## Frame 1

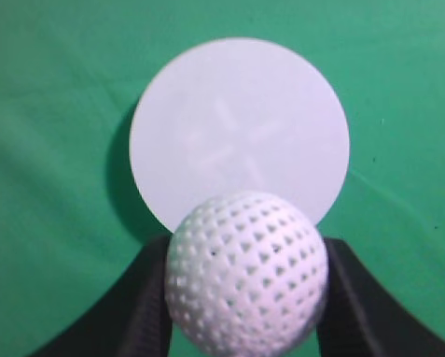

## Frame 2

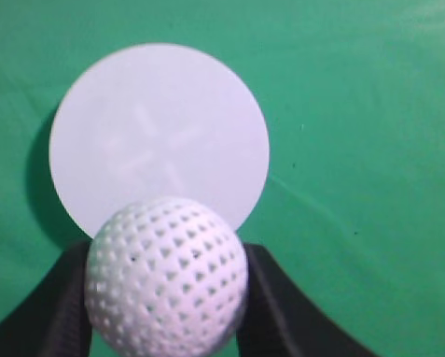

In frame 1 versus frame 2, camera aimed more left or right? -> Left
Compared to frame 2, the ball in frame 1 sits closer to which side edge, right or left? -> Right
